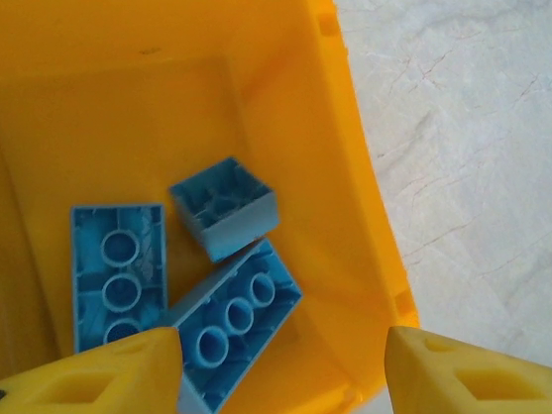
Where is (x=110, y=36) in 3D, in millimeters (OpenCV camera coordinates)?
(-60, -62, 141)

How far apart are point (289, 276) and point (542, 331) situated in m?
0.198

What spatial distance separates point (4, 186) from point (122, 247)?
0.159ft

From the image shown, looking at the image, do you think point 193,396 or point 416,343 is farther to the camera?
point 193,396

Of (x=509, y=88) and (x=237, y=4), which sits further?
(x=509, y=88)

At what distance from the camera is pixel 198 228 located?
15.0cm

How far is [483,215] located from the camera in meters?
0.238

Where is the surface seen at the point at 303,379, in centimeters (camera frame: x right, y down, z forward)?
(1.1, 6.9, 15.5)

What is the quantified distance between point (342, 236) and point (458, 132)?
14.8 cm

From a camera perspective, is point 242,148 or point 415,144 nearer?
point 242,148

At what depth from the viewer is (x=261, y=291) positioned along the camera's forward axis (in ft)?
0.521

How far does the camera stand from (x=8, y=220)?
0.138 meters

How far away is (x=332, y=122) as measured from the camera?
11.8 centimetres

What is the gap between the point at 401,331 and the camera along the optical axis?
0.085 meters

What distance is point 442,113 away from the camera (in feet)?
0.756

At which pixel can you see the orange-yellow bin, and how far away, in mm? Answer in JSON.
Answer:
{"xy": [167, 13], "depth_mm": 136}

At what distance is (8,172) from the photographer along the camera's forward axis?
0.485ft

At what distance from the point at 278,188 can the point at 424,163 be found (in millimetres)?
106
